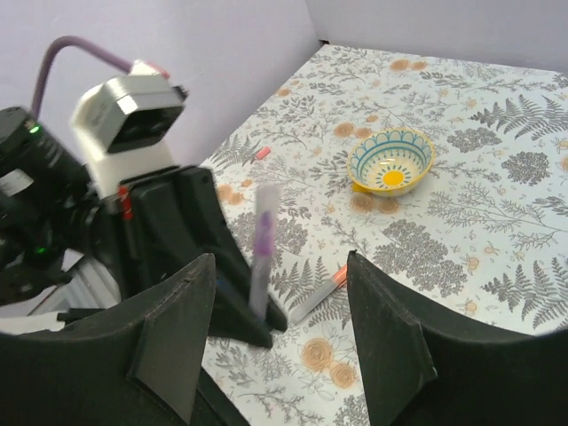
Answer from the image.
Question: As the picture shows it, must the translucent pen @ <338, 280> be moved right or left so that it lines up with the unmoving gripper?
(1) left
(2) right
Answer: 1

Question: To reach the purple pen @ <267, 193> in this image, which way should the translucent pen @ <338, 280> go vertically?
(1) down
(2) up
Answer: 2

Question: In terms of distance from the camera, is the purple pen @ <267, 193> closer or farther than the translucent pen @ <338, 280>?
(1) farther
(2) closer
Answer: 2

